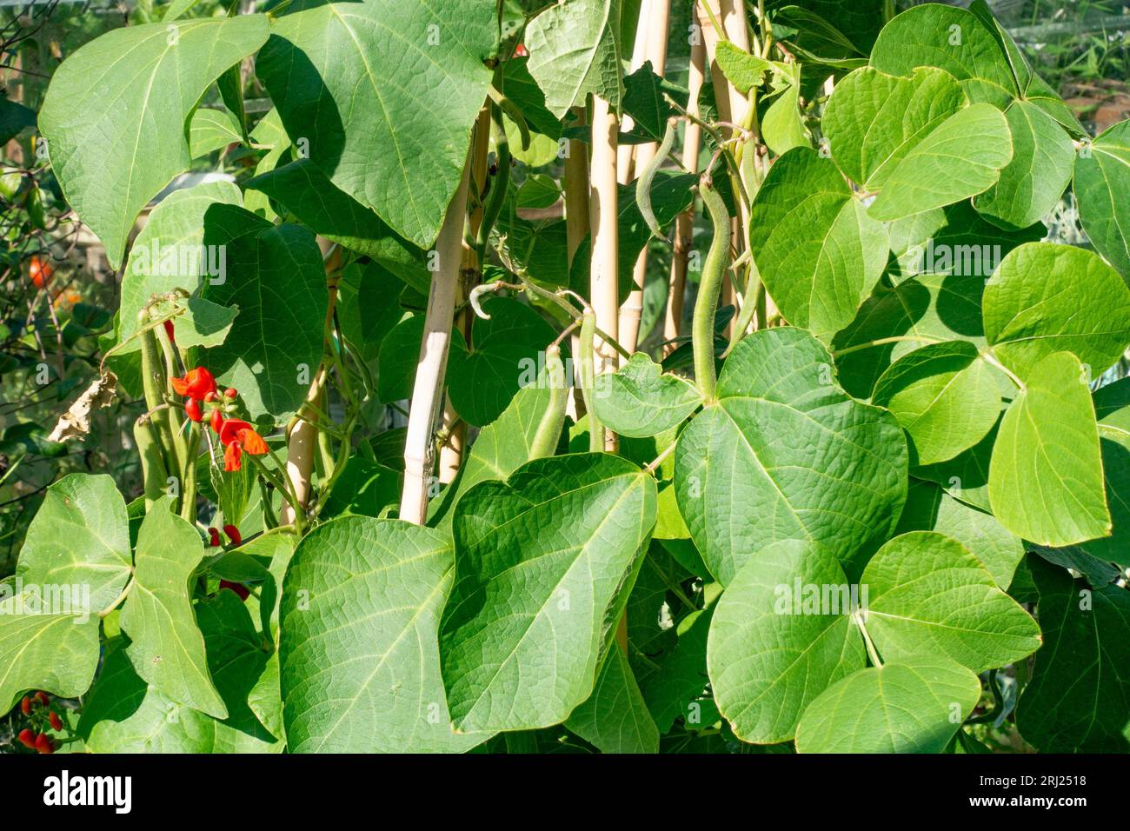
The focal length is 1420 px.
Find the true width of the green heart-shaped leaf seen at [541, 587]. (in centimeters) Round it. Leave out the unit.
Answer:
9
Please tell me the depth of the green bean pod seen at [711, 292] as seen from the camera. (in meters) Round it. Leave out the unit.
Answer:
0.72
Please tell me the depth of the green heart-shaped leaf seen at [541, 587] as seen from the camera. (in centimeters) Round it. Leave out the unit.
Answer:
70
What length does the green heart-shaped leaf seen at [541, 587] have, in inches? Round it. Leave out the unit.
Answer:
6
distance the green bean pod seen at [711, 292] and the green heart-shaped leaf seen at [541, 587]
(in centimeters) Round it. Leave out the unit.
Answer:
17
